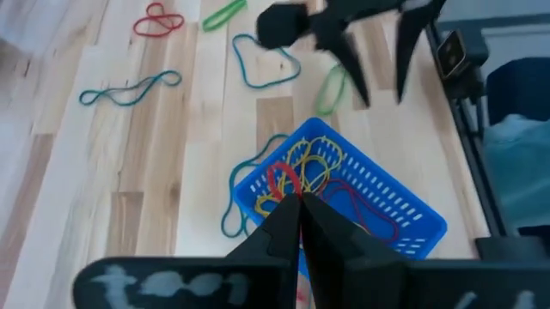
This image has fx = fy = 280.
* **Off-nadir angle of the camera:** 24 degrees
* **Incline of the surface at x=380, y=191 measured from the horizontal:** 80 degrees
